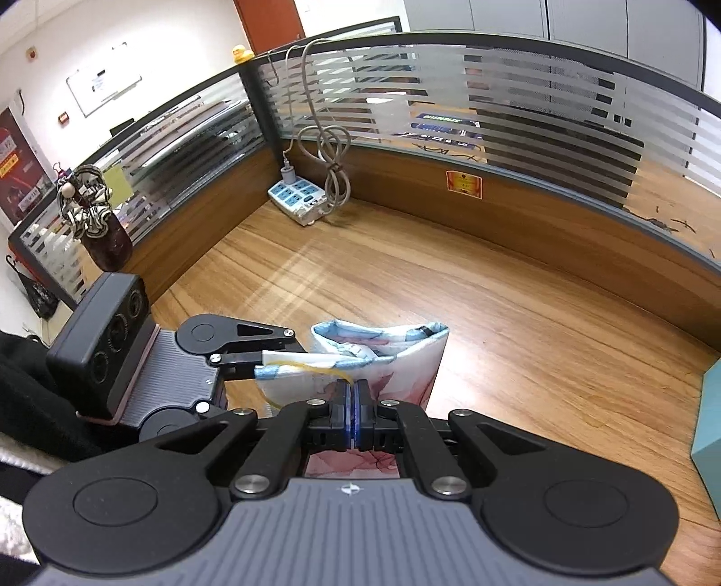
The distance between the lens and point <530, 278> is 46.0 cm.
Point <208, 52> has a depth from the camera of 270.6 cm.
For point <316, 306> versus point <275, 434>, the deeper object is point <316, 306>.
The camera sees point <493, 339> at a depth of 41.6 cm.
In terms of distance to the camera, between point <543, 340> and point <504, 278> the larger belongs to point <504, 278>.
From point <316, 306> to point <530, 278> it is 33.4 cm.
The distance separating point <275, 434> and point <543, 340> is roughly 42.0 cm.
